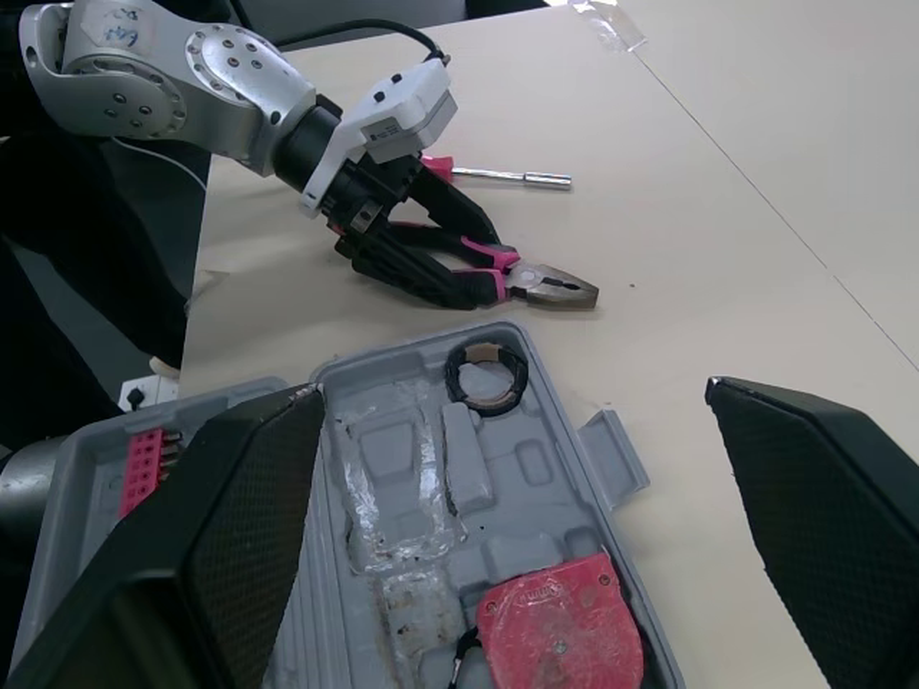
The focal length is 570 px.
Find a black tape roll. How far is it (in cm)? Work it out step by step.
Location: (477, 352)
Edge pixels: (448, 358), (521, 394)
Size in the image = sqrt((521 - 448)^2 + (394 - 358)^2) = 81 px
Real size ≈ 4.5 cm
Depth = focal length * real size / size in the image = 570 * 4.5 / 81 = 31.7 cm
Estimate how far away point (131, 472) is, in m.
0.274
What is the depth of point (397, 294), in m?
0.355
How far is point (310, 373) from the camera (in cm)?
32.2
